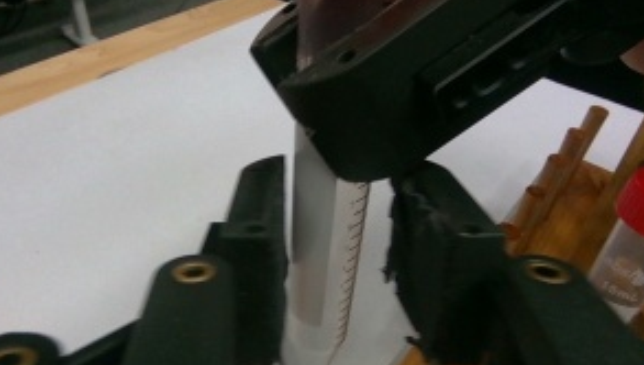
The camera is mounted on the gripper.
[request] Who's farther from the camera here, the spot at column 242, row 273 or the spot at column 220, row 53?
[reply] The spot at column 220, row 53.
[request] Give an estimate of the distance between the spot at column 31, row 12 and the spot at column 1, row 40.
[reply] About 9.9 in.
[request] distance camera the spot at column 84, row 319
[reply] About 8.8 in.
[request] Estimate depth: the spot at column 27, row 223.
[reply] About 10.4 in.
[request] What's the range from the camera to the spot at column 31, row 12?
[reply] About 72.2 in.
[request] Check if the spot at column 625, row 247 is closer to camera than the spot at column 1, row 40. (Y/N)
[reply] Y.
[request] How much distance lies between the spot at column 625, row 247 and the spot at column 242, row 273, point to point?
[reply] About 4.5 in.
